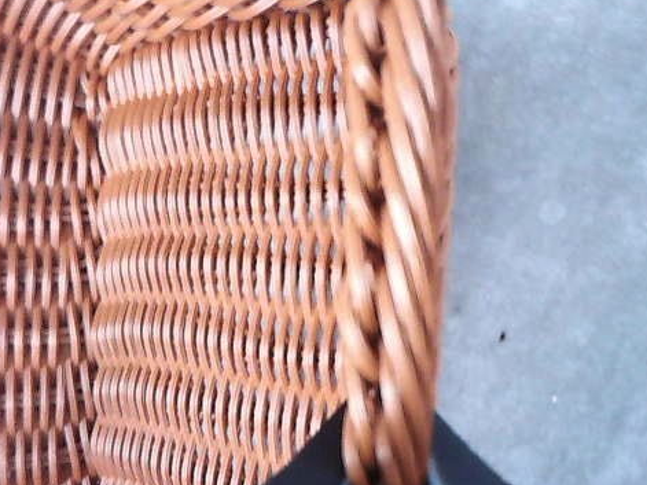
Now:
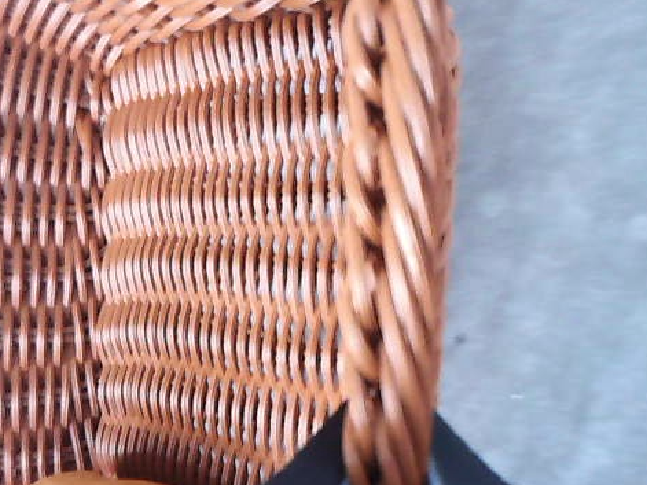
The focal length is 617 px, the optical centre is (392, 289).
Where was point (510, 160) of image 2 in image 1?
[577, 174]
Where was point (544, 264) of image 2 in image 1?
[599, 277]
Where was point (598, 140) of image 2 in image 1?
out of view
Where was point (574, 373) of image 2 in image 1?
[616, 383]
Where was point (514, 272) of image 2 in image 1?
[567, 281]
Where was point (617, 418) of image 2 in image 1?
out of view
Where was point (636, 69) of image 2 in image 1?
out of view
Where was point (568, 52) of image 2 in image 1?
out of view
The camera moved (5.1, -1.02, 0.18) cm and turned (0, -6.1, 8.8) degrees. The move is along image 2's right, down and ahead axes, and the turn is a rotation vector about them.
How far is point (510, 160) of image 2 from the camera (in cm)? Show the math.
Match in image 1: (577, 174)
Lens distortion: small
Without the rotation = (577, 174) rotated by (0, 6.1, -8.8) degrees = (630, 137)
Shift in x = 630 - 510 = 120 px
Pixels from centre = 630 - 392 = 238 px
Depth = (focal length × move right - pixels from centre × move ahead) / shift = (617 × 5.1 - 238 × 0.18) / 120 = (3146.7 - 42.84) / 120 = 3103.86 / 120 = 25.9 cm
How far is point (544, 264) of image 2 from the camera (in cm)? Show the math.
Match in image 1: (599, 277)
Lens distortion: small
Without the rotation = (599, 277) rotated by (0, 6.1, -8.8) degrees = (670, 238)
Shift in x = 670 - 544 = 126 px
Pixels from centre = 670 - 392 = 278 px
Depth = (focal length × move right - pixels from centre × move ahead) / shift = (617 × 5.1 - 278 × 0.18) / 126 = (3146.7 - 50.04) / 126 = 3096.66 / 126 = 24.6 cm
